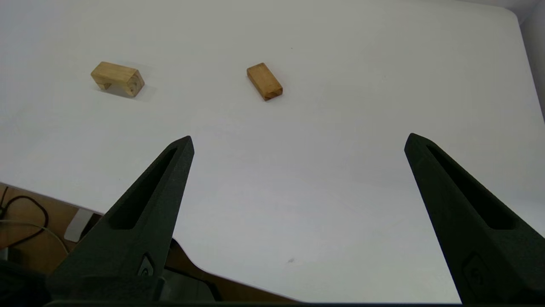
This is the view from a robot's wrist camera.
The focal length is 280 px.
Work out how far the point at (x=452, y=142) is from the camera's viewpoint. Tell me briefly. From the lens, the point at (x=452, y=142) is about 33.7 cm away.
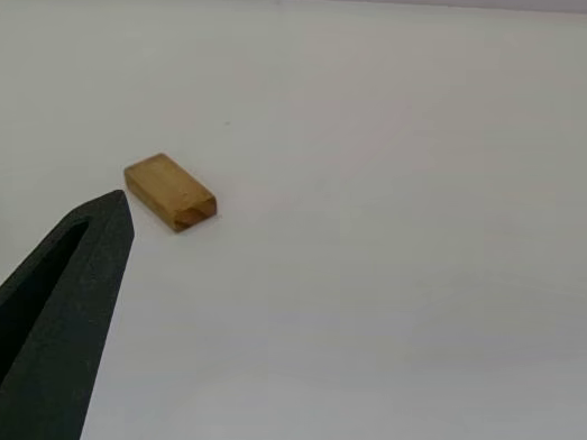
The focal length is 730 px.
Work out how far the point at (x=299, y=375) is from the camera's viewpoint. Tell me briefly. From the lens, the point at (x=299, y=375) is about 32.0 cm away.
